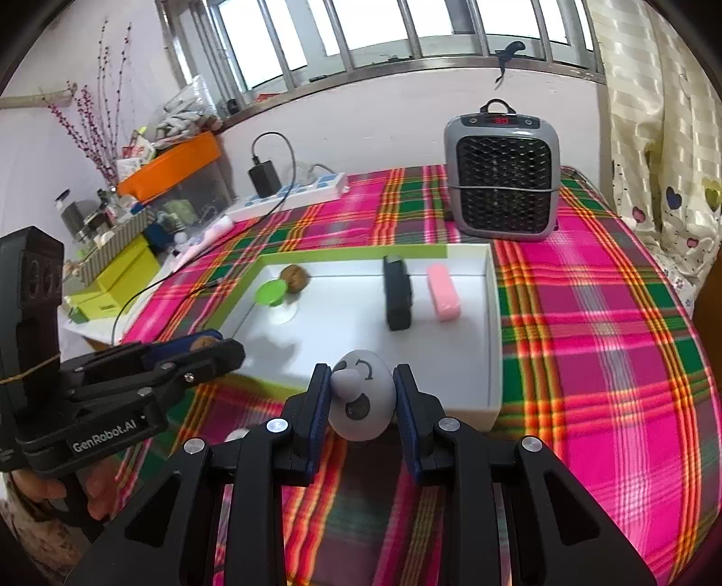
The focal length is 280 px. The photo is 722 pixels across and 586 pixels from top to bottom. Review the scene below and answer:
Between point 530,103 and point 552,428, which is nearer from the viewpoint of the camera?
point 552,428

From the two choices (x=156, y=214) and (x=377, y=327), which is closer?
(x=377, y=327)

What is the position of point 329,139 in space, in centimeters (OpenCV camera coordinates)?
(-6.5, -35.7, 53.0)

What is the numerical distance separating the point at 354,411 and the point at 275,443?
0.140 ft

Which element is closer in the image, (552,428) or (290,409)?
(290,409)

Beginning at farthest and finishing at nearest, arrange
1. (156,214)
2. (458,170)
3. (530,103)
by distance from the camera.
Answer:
(156,214) > (530,103) > (458,170)

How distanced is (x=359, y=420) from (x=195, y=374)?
8.5 centimetres

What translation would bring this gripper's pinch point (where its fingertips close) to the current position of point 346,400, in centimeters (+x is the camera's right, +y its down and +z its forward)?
(-0.6, 0.3, -2.2)

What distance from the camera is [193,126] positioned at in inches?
17.35

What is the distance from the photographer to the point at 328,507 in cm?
13.4

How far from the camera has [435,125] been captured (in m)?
0.462

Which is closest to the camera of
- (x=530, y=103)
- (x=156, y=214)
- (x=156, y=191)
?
(x=530, y=103)

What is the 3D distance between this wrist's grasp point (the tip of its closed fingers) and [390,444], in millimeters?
61

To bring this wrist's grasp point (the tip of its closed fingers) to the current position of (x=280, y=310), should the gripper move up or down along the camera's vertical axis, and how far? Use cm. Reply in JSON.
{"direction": "up", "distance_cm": 2.9}

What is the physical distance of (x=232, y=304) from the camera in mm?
260

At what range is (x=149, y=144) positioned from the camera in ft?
1.286

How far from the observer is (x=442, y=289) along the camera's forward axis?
20.7 centimetres

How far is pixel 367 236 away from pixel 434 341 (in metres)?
0.175

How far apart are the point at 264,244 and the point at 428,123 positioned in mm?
398

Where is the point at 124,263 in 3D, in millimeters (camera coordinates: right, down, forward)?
(-455, -75, 392)

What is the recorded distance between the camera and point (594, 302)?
180mm

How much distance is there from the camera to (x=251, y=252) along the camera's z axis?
1.282 feet

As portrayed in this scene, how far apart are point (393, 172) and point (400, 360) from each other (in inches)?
16.22

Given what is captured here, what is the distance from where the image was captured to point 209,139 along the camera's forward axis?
1.636ft

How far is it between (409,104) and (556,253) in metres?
0.416

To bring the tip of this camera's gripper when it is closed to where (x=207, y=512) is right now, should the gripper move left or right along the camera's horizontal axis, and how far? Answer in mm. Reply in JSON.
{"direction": "left", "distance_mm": 40}

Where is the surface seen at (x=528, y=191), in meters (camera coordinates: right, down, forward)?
(0.158, -0.103, 0.209)
